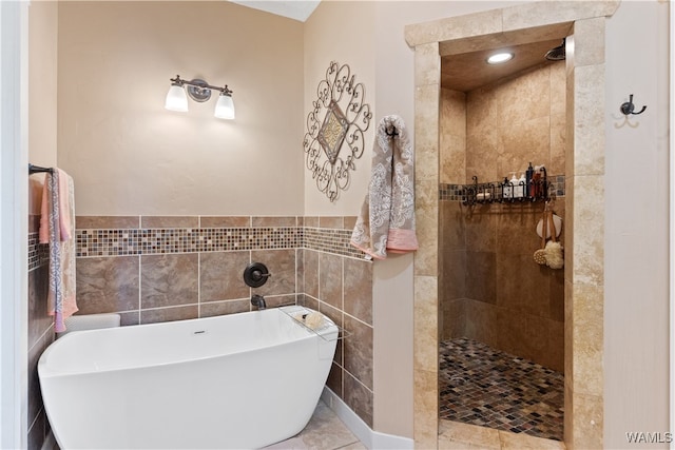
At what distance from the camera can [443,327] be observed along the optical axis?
3.29 m

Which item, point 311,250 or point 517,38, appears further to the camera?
point 311,250

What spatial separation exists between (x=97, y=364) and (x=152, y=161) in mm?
1275

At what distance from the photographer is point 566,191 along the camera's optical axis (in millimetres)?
1591

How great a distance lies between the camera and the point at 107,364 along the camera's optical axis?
1.91 meters

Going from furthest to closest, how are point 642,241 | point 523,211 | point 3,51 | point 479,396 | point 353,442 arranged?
point 523,211
point 479,396
point 353,442
point 642,241
point 3,51

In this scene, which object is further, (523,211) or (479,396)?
(523,211)

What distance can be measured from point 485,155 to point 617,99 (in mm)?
1721

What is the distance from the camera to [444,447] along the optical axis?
1.72m

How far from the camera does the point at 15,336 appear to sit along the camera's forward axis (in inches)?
32.1

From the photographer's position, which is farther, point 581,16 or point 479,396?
point 479,396

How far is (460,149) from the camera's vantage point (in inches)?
130

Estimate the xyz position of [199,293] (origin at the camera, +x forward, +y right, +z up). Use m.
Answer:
(2.31, -0.98, -0.49)

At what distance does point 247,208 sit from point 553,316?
258cm

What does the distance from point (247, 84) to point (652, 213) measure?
250 cm

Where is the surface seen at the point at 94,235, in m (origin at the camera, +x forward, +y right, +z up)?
(2.04, -1.52, -0.07)

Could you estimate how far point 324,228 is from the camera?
2332 millimetres

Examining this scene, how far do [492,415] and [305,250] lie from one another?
1.67m

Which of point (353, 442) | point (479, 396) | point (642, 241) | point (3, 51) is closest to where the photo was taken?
point (3, 51)

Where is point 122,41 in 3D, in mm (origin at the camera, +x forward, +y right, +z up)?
(2117, -1395, 1192)

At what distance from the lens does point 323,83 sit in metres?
2.37

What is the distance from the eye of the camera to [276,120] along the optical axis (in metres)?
2.56

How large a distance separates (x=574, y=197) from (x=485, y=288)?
1.89 meters
